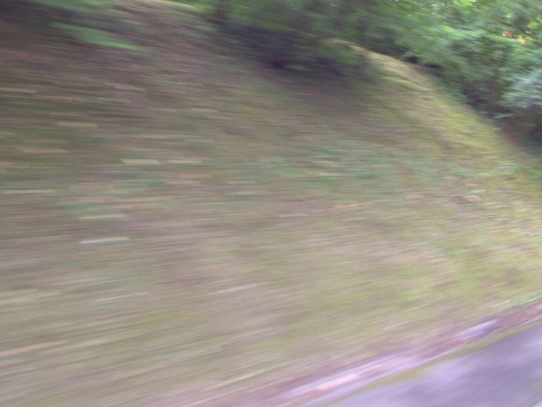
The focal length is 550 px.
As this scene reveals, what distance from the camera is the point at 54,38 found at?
6531 millimetres

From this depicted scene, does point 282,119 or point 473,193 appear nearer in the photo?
point 282,119

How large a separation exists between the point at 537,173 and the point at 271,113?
6.01 meters

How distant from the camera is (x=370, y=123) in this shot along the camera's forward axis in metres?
8.79

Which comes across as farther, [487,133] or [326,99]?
[487,133]

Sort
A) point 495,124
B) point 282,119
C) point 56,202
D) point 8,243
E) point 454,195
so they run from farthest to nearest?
1. point 495,124
2. point 454,195
3. point 282,119
4. point 56,202
5. point 8,243

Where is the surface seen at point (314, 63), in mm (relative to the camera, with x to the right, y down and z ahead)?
(795, -2460, 9872)

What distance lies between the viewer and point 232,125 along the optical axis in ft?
21.6

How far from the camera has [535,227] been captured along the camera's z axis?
8.27 meters

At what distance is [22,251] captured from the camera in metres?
3.82

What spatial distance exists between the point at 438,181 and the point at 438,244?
1.87 metres

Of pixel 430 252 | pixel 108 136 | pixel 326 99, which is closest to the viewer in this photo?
pixel 108 136

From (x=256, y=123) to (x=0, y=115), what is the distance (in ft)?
10.0

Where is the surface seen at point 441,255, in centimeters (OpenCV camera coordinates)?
(191, 55, 615)

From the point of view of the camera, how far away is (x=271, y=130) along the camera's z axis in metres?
6.97

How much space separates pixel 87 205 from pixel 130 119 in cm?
162

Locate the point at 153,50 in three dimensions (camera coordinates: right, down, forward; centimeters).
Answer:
(-161, -202, 744)

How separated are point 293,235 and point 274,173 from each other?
1.01 m

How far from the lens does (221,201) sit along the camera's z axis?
525 centimetres

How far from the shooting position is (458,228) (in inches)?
275

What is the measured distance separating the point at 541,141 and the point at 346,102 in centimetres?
625

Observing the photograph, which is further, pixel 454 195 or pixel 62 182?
pixel 454 195

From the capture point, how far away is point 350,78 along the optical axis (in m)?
10.3
